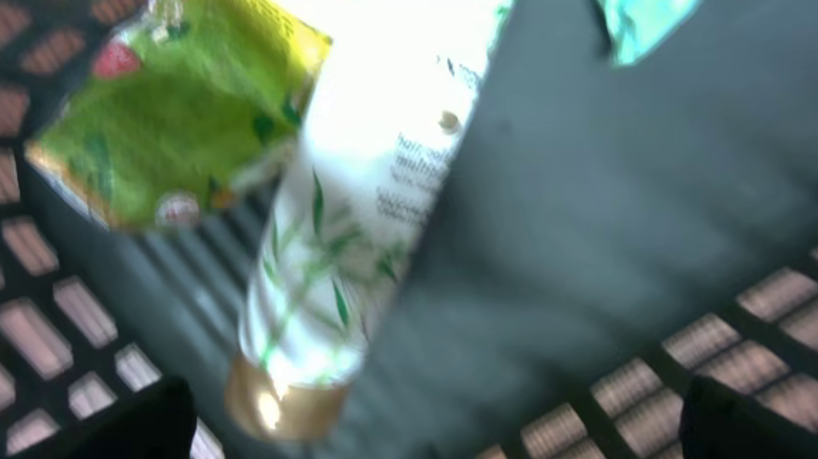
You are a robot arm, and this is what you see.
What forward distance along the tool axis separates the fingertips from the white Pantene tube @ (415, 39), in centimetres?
8.7 cm
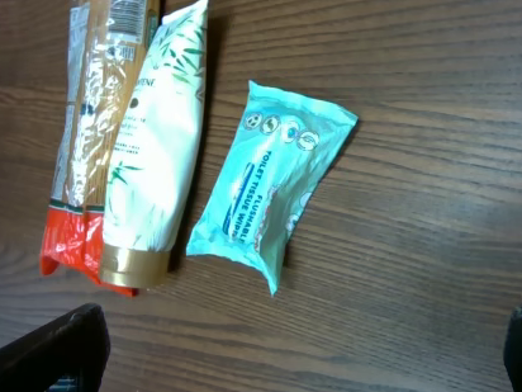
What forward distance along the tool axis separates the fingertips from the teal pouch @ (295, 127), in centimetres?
17.6 cm
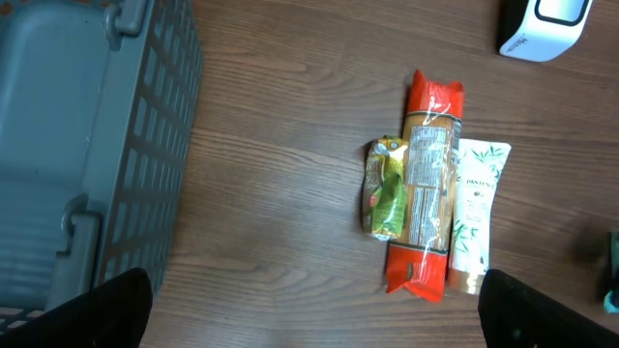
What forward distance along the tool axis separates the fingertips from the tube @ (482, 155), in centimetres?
33.9 cm
